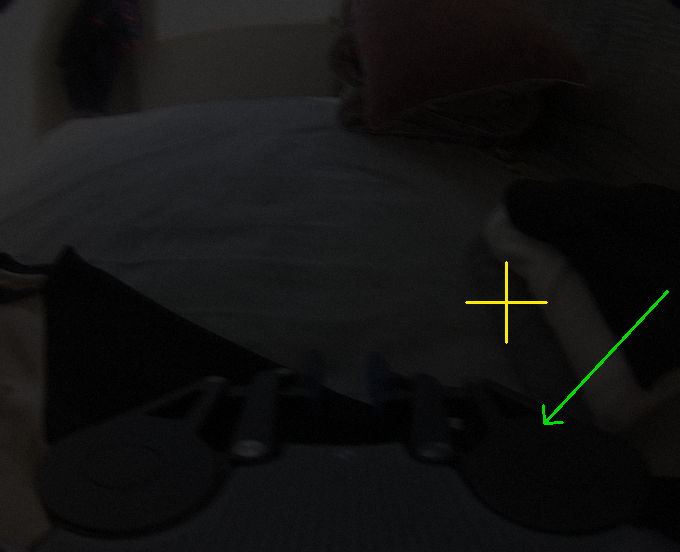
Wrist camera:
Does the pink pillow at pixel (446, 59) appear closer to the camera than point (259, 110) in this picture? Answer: Yes.
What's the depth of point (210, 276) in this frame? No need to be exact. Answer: That's 223 mm.
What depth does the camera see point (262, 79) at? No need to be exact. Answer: Roughly 1830 mm from the viewpoint.
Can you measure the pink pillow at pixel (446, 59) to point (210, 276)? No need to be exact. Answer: Just about 454 mm.
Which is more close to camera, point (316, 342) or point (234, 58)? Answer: Point (316, 342) is closest.
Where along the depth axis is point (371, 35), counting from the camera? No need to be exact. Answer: Point (371, 35) sits about 438 mm away.
